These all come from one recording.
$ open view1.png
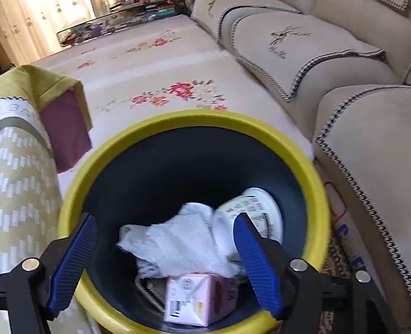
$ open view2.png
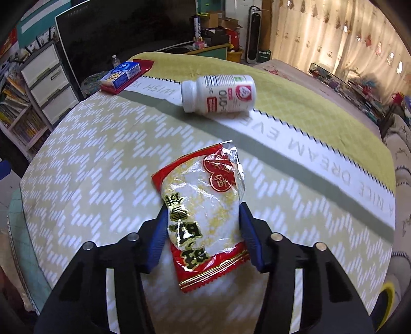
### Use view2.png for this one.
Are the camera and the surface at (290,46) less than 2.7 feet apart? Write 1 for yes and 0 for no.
0

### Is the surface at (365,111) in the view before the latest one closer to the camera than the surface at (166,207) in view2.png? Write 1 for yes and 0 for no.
0

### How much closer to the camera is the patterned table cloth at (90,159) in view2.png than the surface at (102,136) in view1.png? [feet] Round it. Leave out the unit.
3

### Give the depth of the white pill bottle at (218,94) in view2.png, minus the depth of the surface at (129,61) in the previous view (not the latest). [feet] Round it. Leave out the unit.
-4

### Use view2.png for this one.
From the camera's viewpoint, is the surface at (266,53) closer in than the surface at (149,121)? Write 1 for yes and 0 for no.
0

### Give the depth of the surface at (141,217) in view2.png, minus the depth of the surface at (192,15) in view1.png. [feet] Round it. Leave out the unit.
-5

